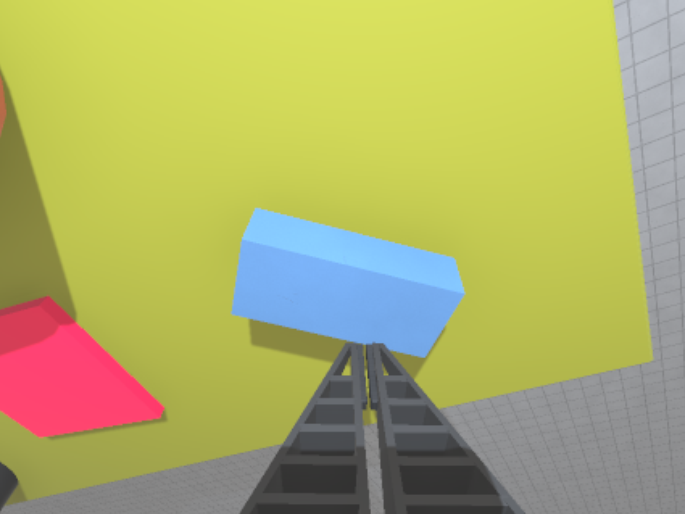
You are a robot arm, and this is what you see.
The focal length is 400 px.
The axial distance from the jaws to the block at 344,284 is 2.0 centimeters.
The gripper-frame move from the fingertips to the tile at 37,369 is 16.5 centimeters left, 6.7 centimeters down and 5.1 centimeters forward.
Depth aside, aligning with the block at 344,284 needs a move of 0.6 centimeters left and 1.1 centimeters up.
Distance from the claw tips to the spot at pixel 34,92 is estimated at 13.5 centimeters.
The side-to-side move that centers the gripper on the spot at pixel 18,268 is 14.9 centimeters left.
